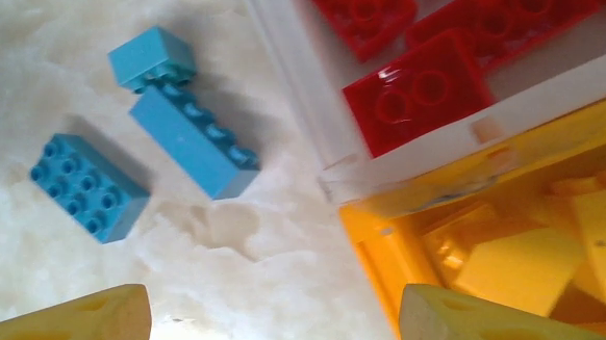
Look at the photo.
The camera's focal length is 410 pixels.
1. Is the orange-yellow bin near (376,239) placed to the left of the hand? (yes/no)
No
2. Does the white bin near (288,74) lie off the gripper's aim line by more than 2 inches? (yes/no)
No
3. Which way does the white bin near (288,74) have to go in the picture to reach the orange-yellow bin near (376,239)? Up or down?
down
